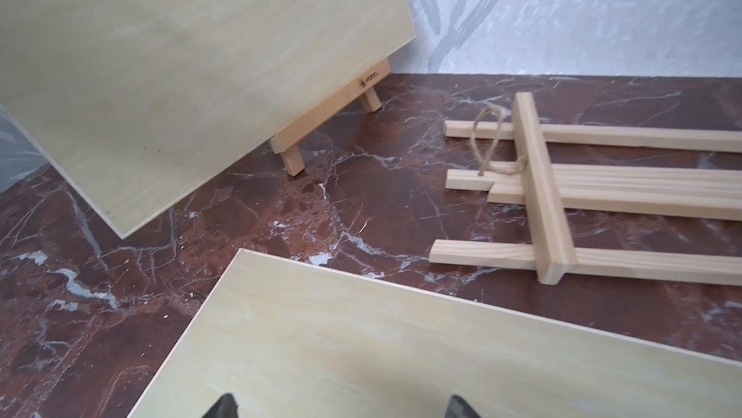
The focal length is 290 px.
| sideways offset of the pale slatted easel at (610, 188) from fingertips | Right: 227 mm. |
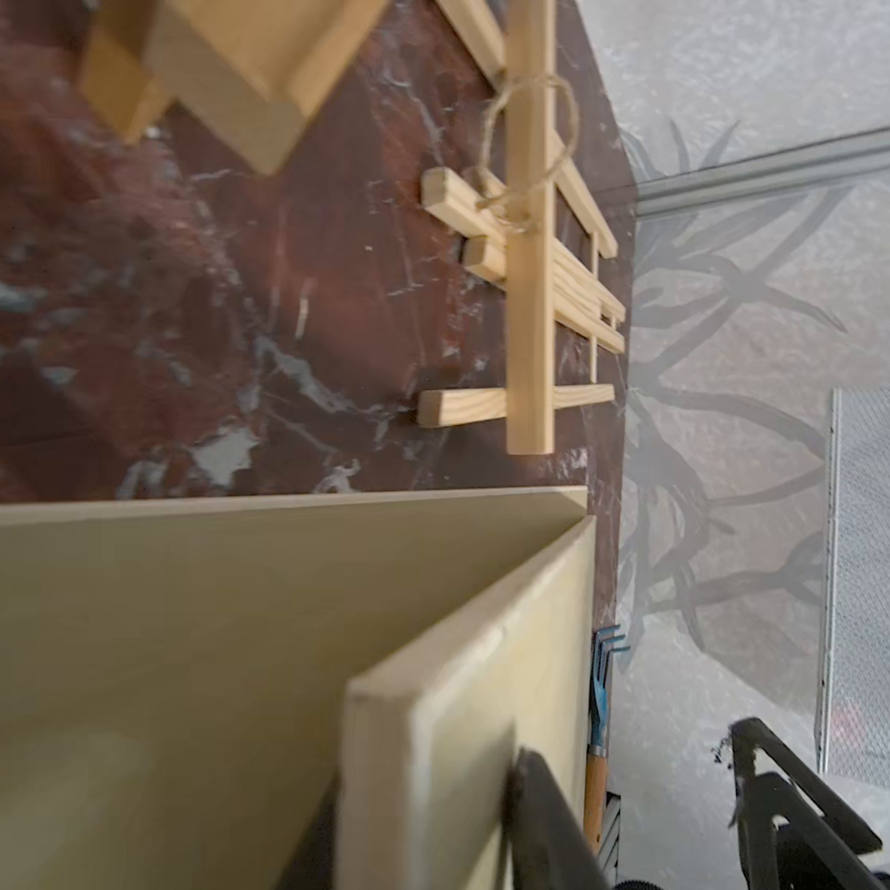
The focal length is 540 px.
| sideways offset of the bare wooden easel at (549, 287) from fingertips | Right: 56 mm. |
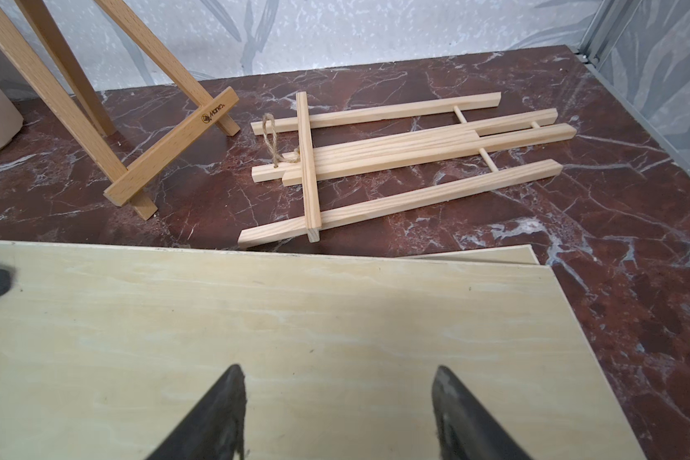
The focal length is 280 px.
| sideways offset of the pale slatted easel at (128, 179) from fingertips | Left: 221 mm. |
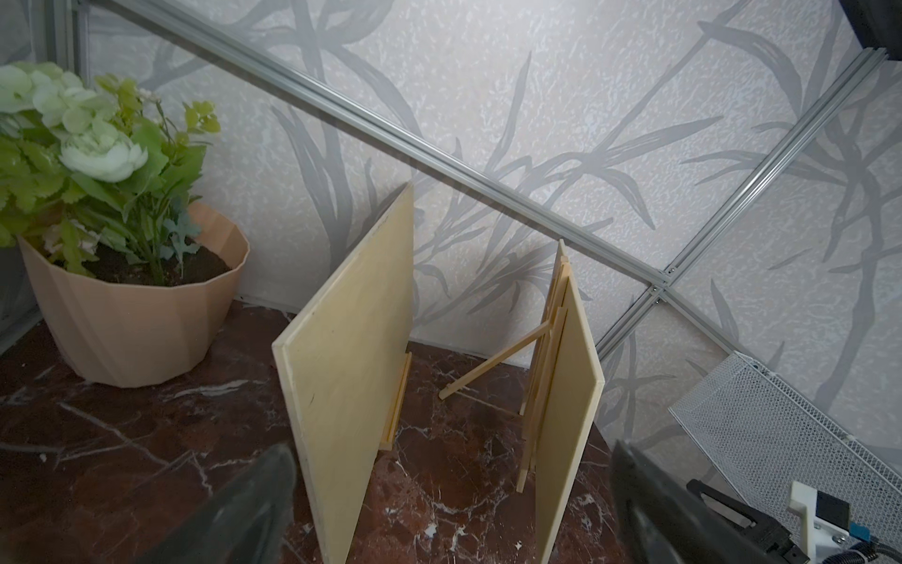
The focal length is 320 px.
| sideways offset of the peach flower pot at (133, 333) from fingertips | Left: 349 mm. |
